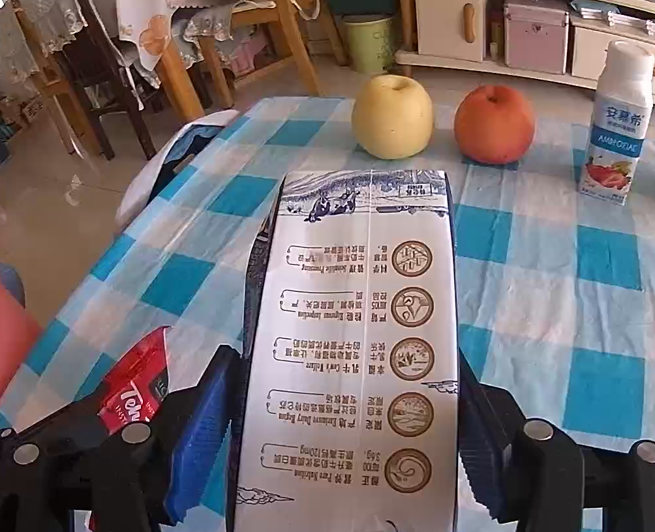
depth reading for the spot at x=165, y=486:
7 cm
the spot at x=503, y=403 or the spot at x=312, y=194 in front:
the spot at x=503, y=403
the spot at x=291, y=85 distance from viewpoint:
160 cm
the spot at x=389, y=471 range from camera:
9 cm
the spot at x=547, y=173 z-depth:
32 cm
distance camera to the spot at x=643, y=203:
27 cm
